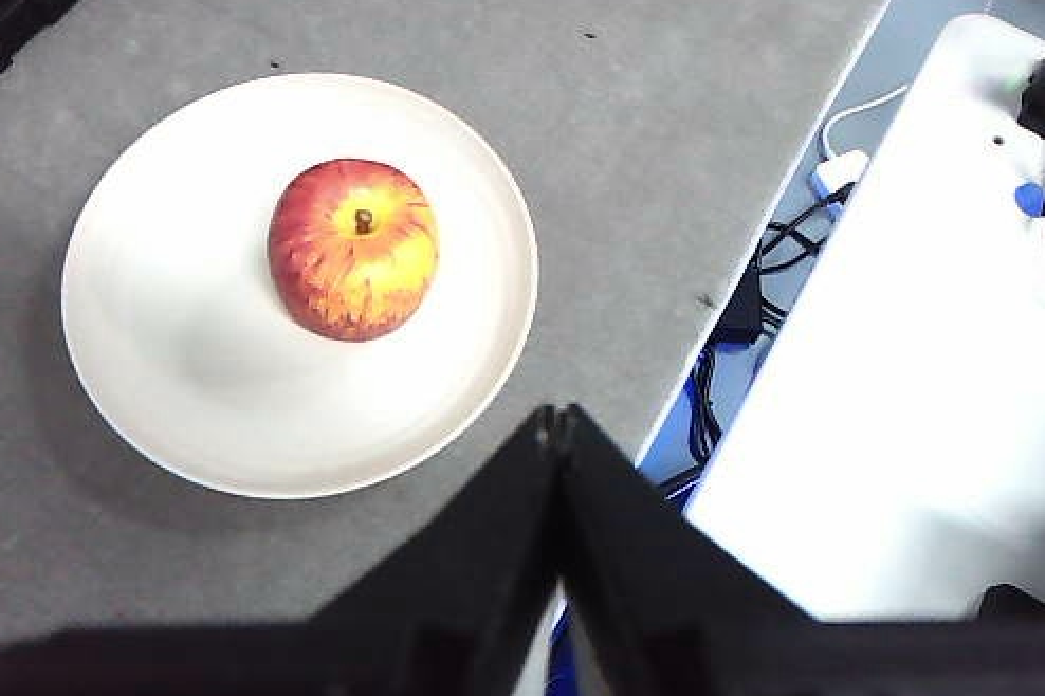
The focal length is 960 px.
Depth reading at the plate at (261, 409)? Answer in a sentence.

The range from the camera to the plate at (261, 409) is 411 millimetres.

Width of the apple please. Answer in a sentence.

The apple is roughly 71 millimetres across.

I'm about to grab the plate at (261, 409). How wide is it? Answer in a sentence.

The plate at (261, 409) is roughly 204 millimetres across.

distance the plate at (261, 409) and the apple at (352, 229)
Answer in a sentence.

The apple at (352, 229) lies at a distance from the plate at (261, 409) of about 87 millimetres.

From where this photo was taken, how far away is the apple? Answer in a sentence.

In this image, the depth of the apple is roughly 406 millimetres.

